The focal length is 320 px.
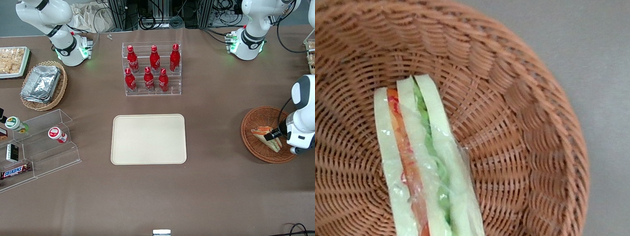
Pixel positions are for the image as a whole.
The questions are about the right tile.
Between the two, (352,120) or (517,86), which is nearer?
(517,86)

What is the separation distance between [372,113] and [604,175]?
0.21 metres

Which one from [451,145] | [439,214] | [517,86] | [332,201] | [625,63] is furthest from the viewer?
[332,201]

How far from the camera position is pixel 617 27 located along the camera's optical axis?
10.26 inches

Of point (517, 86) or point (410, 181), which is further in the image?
point (517, 86)

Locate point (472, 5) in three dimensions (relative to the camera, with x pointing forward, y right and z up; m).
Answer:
(0.265, 0.000, 0.090)

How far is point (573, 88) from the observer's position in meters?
0.27

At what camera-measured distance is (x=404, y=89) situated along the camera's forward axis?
22.8 centimetres

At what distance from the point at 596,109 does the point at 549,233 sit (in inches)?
4.38

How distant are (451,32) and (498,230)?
17.2 centimetres

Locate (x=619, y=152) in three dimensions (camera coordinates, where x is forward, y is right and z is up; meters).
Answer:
(0.276, 0.129, -0.030)

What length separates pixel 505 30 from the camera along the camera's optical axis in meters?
0.21

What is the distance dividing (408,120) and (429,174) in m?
0.04

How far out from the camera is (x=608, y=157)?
0.28 m

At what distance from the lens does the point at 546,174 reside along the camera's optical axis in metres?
0.25

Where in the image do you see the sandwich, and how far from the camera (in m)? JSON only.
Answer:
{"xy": [427, 188], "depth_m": 0.187}

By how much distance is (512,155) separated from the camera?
0.875ft

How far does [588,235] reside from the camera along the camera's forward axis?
29.1 cm
